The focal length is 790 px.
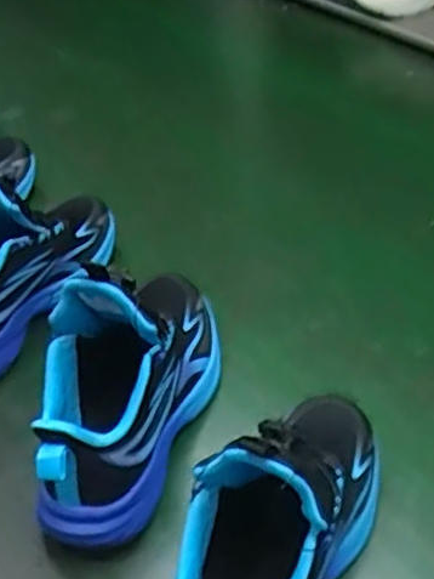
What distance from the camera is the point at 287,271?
2.401ft

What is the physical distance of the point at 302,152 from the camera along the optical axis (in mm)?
895

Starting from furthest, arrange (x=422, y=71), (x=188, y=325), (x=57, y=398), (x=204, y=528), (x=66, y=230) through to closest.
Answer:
1. (x=422, y=71)
2. (x=66, y=230)
3. (x=188, y=325)
4. (x=57, y=398)
5. (x=204, y=528)

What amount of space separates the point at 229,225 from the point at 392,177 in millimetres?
190

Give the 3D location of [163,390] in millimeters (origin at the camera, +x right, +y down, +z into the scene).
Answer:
(-37, 69, 555)

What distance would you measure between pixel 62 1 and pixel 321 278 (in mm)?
842

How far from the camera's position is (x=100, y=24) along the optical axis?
49.61 inches

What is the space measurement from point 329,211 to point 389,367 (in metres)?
0.212

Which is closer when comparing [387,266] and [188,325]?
[188,325]

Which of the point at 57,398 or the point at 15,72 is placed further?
the point at 15,72

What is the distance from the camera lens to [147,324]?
0.522 meters

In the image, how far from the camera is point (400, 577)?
515 millimetres

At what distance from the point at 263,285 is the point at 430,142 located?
34.6cm

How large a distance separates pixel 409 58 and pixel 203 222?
47.6cm

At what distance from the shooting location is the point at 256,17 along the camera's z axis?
4.142ft

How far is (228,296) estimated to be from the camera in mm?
721

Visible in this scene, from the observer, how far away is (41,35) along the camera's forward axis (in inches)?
50.75

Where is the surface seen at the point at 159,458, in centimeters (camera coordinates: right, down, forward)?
(-3.9, 11.5, 55.0)

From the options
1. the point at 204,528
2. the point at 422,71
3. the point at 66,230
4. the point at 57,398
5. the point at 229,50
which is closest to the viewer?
the point at 204,528

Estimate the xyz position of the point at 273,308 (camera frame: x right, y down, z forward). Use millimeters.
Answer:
(49, 16, 697)

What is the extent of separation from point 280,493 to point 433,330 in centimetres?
24.1

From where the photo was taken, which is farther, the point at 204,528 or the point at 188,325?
the point at 188,325

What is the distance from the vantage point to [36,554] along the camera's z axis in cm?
54.4
